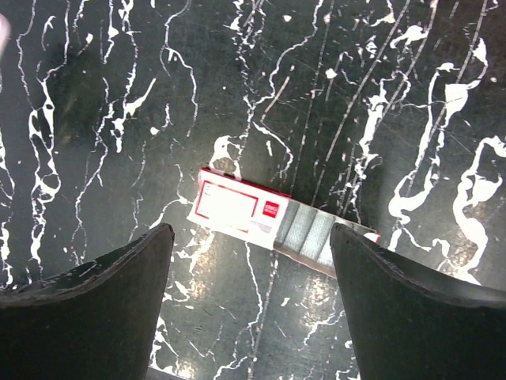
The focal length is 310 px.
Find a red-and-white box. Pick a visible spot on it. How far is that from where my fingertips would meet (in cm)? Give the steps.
Where the fingertips would meet: pixel (252, 233), depth ≈ 14.9 cm
Red-and-white box: pixel (243, 210), depth ≈ 21.8 cm
Ahead = object depth − fingertip depth = 21.8 − 14.9 = 6.9 cm
Right of the fingertips ≈ -0.7 cm
Down from the fingertips ≈ -0.8 cm
Straight-line distance = √(ahead² + right² + down²) = √(6.9² + (-0.7)² + (-0.8)²) = 7.0 cm
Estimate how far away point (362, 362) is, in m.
0.11
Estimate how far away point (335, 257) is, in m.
0.14
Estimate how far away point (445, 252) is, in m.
0.21
